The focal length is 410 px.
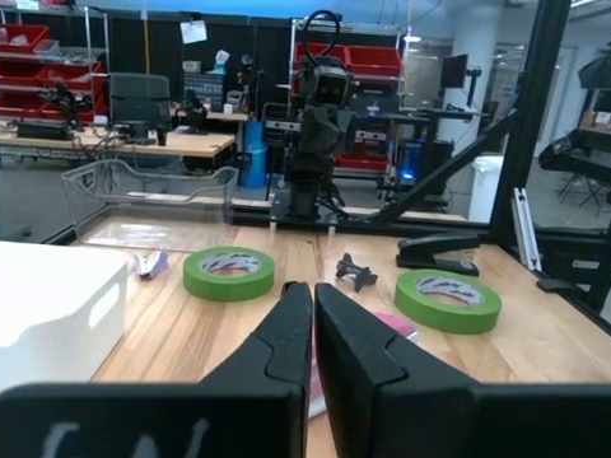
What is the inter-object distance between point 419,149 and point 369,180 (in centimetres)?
80.7

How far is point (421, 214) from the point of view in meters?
0.85

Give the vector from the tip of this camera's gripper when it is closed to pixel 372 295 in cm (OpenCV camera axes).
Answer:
(8.3, 6.7, 43.3)

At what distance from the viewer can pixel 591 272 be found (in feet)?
2.56

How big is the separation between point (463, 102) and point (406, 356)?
4.48 metres

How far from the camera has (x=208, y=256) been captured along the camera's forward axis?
56.6cm

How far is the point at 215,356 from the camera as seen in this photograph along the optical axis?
1.280 feet

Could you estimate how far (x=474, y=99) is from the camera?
4.24 meters

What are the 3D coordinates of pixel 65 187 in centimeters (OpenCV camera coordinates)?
(-36.8, -6.3, 60.5)

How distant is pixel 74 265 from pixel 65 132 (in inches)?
76.66

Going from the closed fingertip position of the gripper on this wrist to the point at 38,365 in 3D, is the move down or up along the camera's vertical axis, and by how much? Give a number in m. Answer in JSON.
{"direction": "down", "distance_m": 0.083}

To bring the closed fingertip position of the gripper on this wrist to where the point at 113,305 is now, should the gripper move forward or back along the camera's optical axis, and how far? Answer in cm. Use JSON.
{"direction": "forward", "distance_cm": 26.1}

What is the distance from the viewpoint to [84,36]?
4.52m

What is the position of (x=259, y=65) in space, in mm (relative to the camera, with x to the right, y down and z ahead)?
(-524, -1820, 4568)

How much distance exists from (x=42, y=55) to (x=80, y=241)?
4.89 metres

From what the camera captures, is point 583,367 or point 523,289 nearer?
point 583,367

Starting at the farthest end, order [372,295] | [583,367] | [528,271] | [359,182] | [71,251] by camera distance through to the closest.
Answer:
[359,182], [528,271], [372,295], [583,367], [71,251]

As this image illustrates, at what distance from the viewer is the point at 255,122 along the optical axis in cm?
446.0

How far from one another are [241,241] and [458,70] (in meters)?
3.92

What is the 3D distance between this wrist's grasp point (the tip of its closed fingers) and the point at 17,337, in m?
0.28

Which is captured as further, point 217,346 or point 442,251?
point 442,251

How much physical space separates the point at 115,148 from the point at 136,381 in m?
1.85

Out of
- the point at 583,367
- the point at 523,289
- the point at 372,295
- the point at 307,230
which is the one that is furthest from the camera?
the point at 307,230

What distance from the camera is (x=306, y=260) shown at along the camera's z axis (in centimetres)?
63.5

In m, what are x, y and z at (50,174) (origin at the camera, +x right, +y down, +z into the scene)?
(-2.754, -0.584, 4.243)

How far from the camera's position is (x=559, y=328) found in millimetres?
503
